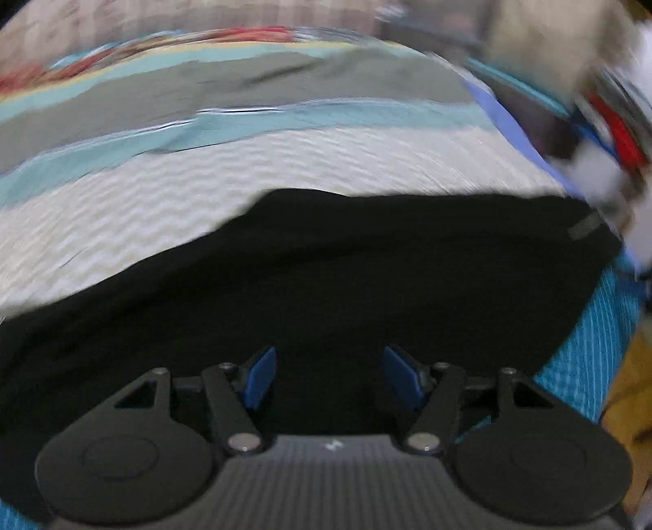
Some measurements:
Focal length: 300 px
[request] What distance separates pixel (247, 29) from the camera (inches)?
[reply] Approximately 23.6 inches.
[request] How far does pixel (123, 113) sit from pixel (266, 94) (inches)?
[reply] Close to 10.6 inches.
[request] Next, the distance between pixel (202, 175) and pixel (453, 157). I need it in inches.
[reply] 14.8 inches or so.
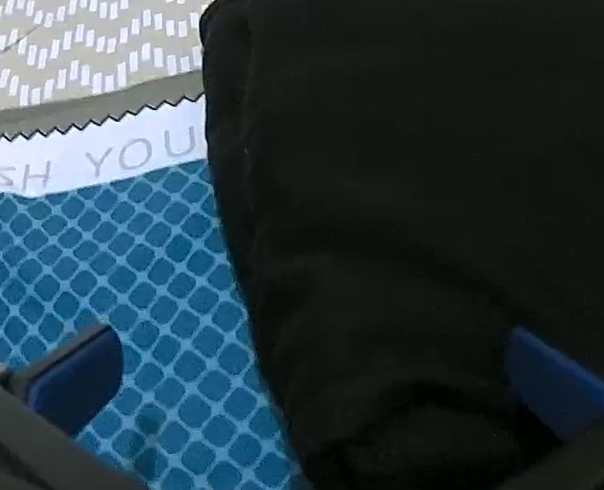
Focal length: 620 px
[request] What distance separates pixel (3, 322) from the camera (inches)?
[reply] Approximately 8.5 inches.
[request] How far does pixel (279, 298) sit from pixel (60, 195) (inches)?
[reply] Close to 5.2 inches.
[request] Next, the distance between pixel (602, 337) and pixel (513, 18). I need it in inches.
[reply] 4.5 inches or so.
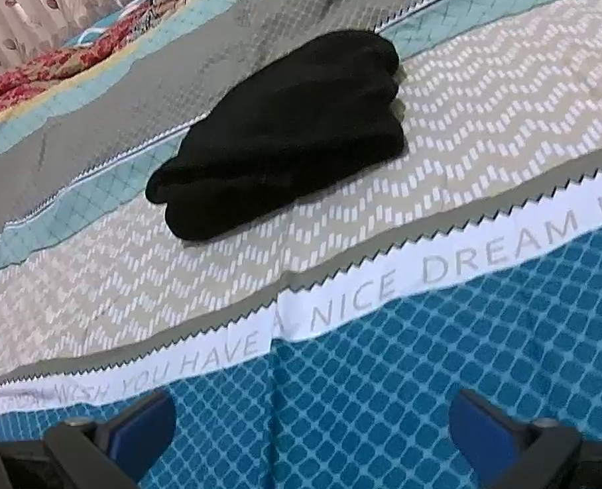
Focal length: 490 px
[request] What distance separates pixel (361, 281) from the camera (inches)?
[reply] Approximately 11.2 inches.
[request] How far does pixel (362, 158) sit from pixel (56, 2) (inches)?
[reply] Close to 50.0 inches.
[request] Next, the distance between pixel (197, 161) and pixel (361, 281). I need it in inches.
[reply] 7.1 inches or so.
